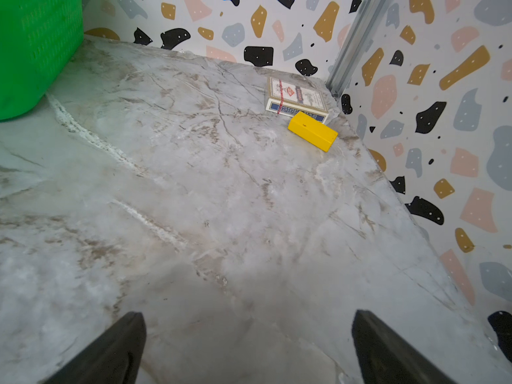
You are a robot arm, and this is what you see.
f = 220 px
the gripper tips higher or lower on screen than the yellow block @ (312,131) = lower
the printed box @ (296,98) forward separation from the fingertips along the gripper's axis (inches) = 10.7
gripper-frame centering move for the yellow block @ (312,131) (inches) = right 2.9, up 1.3
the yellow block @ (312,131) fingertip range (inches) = 9.2
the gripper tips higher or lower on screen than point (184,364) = higher
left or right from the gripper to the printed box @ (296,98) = right
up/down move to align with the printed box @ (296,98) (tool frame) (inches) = up 2.5
